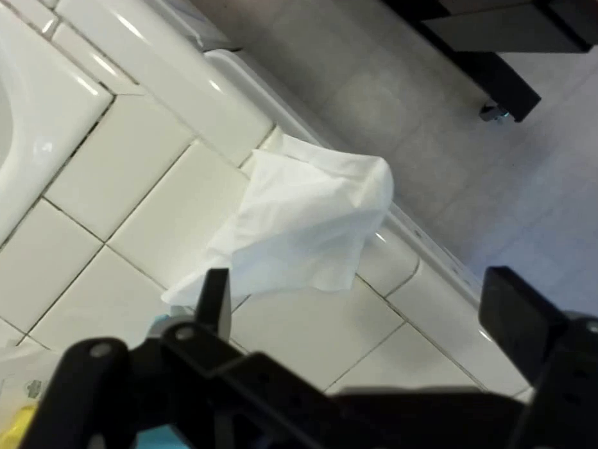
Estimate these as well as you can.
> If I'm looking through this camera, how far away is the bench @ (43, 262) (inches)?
It's about 14.0 inches away.
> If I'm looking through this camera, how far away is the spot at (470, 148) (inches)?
It's about 50.8 inches away.
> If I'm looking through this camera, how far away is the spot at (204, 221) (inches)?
It's about 13.7 inches away.
